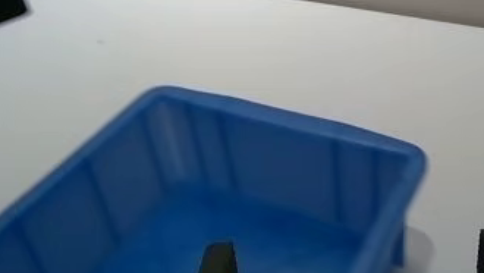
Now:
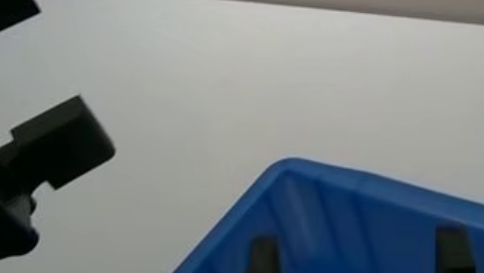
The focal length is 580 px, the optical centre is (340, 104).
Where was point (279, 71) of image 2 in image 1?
[150, 33]
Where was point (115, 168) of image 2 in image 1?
out of view
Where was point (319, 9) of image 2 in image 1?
out of view
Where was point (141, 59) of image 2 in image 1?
hidden
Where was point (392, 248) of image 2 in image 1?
[249, 162]
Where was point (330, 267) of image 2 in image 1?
[195, 187]
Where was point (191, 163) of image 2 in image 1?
[61, 109]
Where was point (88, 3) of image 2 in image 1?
out of view
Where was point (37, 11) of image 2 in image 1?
out of view
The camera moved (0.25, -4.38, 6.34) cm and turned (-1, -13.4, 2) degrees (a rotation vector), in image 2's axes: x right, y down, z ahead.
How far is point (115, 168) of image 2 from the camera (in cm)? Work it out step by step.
Match in image 1: out of view, so can't triangulate
Estimated depth ≈ 46.0 cm
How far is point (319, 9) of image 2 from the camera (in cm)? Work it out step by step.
Match in image 1: out of view, so can't triangulate
Estimated depth ≈ 60.2 cm
